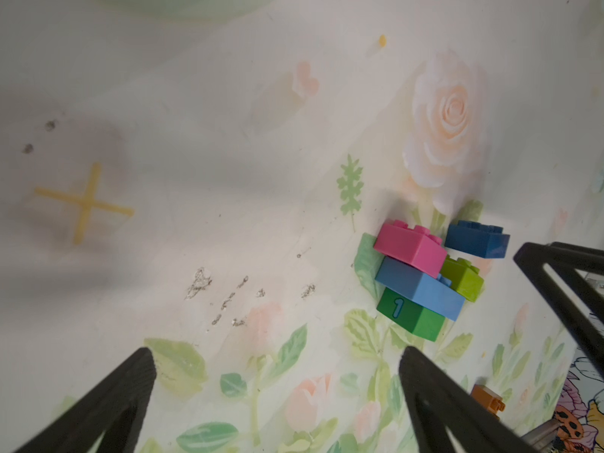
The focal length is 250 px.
Operator: State the distance between the gripper fingertips and the pink brick at (409, 247).
A) 11 centimeters B) 31 centimeters C) 19 centimeters D) 52 centimeters
Robot: A) 11 centimeters
